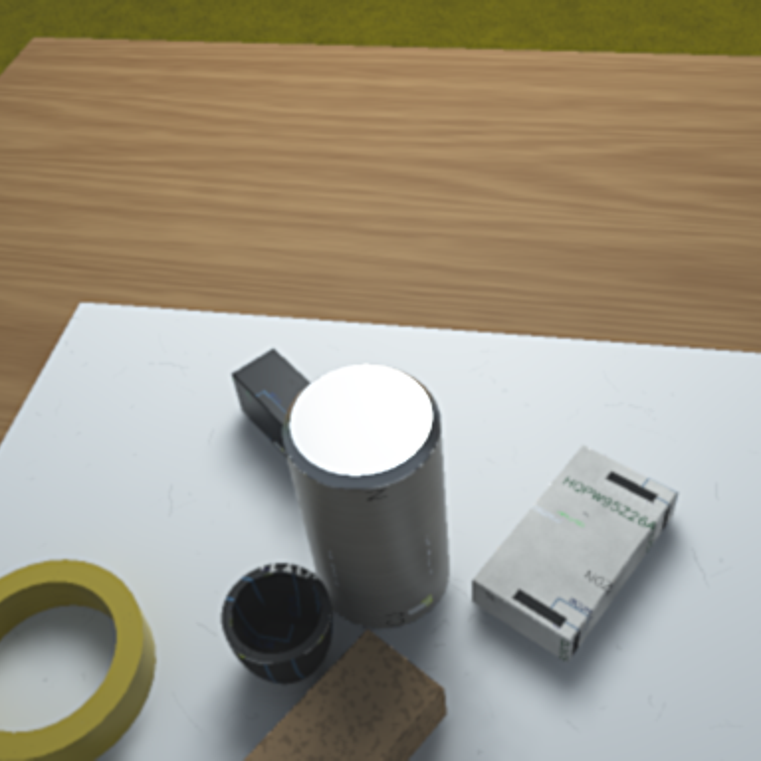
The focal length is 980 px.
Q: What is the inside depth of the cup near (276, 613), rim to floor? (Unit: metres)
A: ~0.03 m.
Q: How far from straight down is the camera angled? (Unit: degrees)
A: ~42°.
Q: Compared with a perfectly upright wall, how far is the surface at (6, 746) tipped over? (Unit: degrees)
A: ~90°.
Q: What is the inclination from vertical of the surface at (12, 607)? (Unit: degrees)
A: ~1°.
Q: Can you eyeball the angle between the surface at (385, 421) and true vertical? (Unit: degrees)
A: ~90°.
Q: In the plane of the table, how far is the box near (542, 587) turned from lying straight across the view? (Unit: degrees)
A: ~52°.
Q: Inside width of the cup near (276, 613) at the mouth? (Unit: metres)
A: ~0.04 m.
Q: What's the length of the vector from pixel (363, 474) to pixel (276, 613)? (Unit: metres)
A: ~0.12 m.
